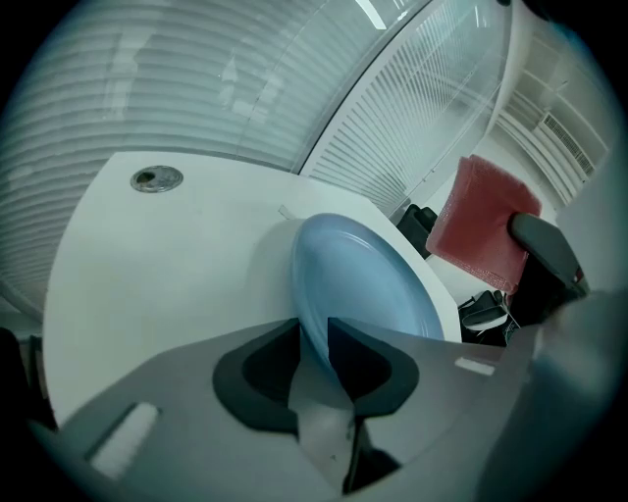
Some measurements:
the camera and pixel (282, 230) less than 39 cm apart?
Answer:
yes
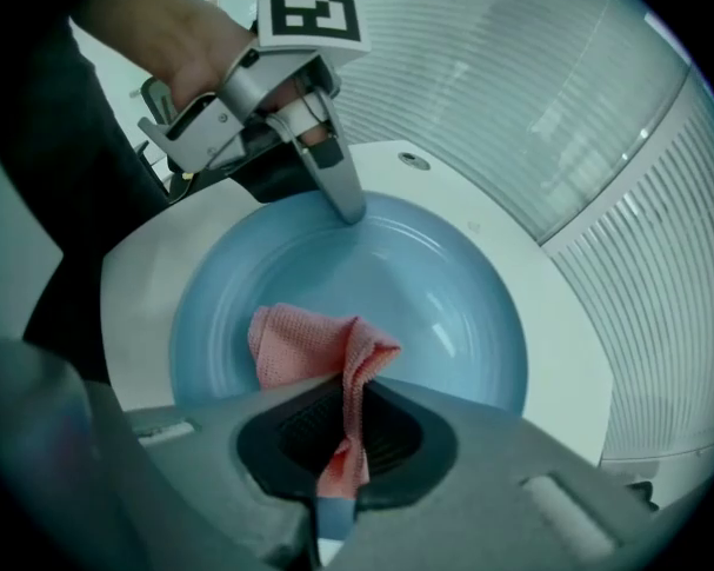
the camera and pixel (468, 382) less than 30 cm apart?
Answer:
yes
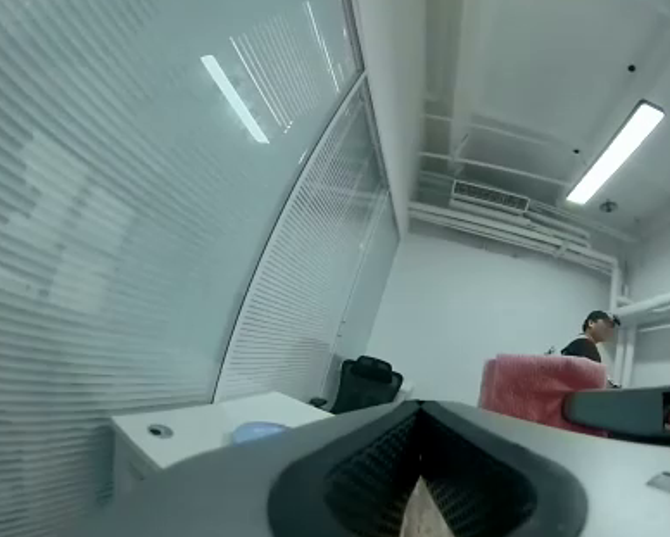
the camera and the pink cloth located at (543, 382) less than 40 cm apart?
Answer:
yes
